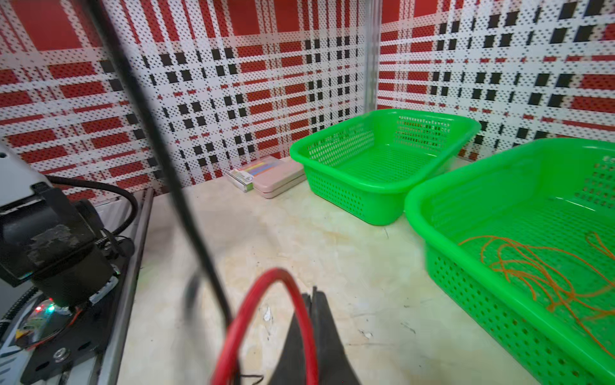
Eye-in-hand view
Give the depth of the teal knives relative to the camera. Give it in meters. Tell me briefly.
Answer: I can't see the teal knives here.
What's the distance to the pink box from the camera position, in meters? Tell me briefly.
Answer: Looks like 0.484 m.
